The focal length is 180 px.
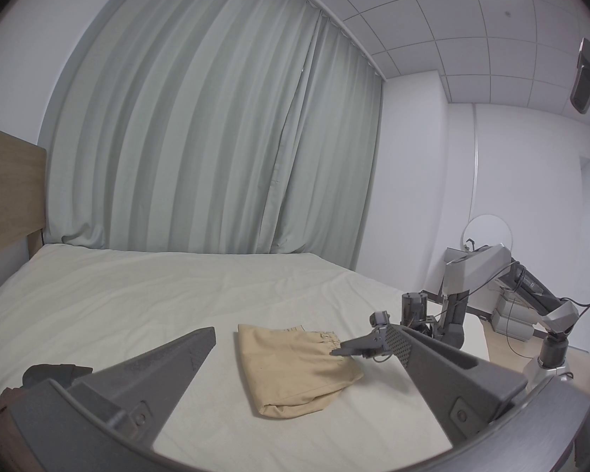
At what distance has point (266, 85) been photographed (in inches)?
43.02

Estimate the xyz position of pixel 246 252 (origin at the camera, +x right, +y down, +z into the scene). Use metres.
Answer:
(-0.369, 0.129, 1.377)

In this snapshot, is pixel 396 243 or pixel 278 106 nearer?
pixel 278 106

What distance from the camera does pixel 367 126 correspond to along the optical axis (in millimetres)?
1879

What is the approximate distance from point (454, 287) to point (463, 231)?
2.45m

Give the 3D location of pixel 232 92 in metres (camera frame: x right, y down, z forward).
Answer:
(-0.400, -0.916, 0.953)

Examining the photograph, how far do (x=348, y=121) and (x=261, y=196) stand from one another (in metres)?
1.21

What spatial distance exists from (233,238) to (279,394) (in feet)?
3.67

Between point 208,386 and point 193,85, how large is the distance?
1.35 metres

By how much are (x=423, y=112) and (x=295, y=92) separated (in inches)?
63.64

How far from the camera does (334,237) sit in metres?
1.91

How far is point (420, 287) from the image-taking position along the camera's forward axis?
1.99 meters

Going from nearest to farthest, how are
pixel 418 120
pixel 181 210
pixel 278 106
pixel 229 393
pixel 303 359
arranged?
1. pixel 229 393
2. pixel 303 359
3. pixel 181 210
4. pixel 278 106
5. pixel 418 120

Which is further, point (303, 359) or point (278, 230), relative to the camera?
point (278, 230)

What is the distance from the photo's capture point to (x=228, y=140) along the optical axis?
1.04 m

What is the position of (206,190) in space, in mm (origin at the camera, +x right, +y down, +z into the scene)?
(-544, -277, 1040)

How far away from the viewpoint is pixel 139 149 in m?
0.74

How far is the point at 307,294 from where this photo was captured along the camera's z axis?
80.8cm

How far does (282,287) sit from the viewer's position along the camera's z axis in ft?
2.73

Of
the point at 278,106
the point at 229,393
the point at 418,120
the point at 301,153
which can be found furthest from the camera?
the point at 418,120

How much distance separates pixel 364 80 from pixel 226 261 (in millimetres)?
2473

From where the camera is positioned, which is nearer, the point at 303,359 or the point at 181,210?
the point at 303,359

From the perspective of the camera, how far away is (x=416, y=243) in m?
1.77
